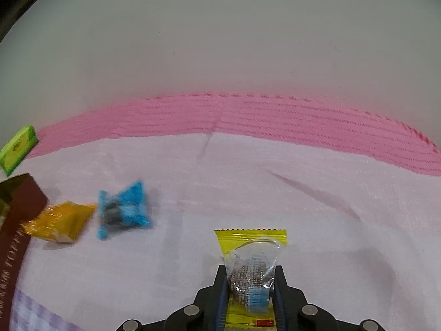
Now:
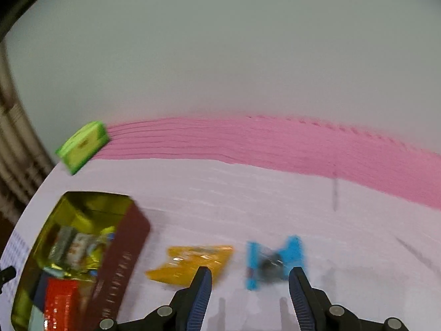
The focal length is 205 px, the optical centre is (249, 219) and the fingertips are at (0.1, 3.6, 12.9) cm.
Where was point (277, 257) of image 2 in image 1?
[116, 200]
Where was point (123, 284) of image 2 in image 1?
[20, 250]
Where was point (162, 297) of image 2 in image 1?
[43, 257]
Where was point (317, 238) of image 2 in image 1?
[172, 184]
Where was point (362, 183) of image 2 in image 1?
[242, 133]
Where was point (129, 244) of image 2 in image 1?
[25, 214]
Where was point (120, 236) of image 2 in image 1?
[17, 205]
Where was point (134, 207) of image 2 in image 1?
[30, 181]
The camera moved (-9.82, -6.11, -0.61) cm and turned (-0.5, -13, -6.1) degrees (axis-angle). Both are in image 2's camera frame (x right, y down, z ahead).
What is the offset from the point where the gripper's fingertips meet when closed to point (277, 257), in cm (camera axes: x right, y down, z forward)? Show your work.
Same point in image 1: (116, 200)
Lens distortion: too large to triangulate
Depth ≈ 17.5 cm
Right of the camera = (x - centre x) · depth / focal length = (277 - 249) · 17.5 / 205 = 2.4 cm
Down from the camera = (y - centre y) · depth / focal length = (257 - 219) · 17.5 / 205 = 3.2 cm
Offset = (right, down, depth) - fingertips = (2.4, 3.2, 17.5) - (0.1, 3.6, 12.9) = (2.3, -0.4, 4.6) cm
Would the fingertips close on that exact spot? no
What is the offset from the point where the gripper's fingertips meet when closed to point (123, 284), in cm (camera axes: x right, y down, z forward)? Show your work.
Same point in image 1: (20, 250)
Lens distortion: too large to triangulate
Depth ≈ 17.8 cm
Right of the camera ≈ -13.2 cm
Down from the camera ≈ 6.9 cm
Offset = (right, down, depth) - fingertips = (-13.2, 6.9, 17.8) - (0.1, 3.6, 12.9) = (-13.3, 3.3, 4.9) cm
Would the fingertips close on that exact spot? no
